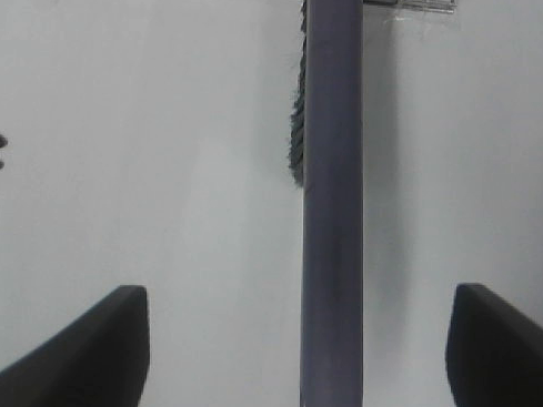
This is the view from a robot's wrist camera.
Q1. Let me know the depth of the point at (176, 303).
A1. The point at (176, 303) sits about 15.3 inches away.

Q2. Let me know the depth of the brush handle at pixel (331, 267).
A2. The brush handle at pixel (331, 267) sits about 9.7 inches away.

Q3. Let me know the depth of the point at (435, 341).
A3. The point at (435, 341) sits about 14.9 inches away.

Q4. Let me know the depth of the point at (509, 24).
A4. The point at (509, 24) sits about 14.9 inches away.

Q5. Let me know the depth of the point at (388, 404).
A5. The point at (388, 404) sits about 14.9 inches away.

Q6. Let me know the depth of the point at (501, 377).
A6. The point at (501, 377) sits about 3.8 inches away.

